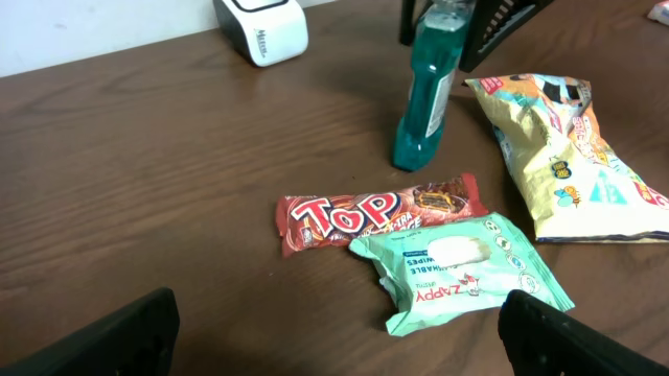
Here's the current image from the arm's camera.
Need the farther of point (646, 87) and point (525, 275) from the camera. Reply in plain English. That would be point (646, 87).
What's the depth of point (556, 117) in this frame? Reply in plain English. Its depth is about 30.8 centimetres.
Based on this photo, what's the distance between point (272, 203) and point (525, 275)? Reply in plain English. Somewhere around 19.8 centimetres.
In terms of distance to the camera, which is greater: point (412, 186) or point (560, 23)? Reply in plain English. Point (560, 23), it's more distant.
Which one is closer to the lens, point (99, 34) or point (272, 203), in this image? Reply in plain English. I'd say point (272, 203).
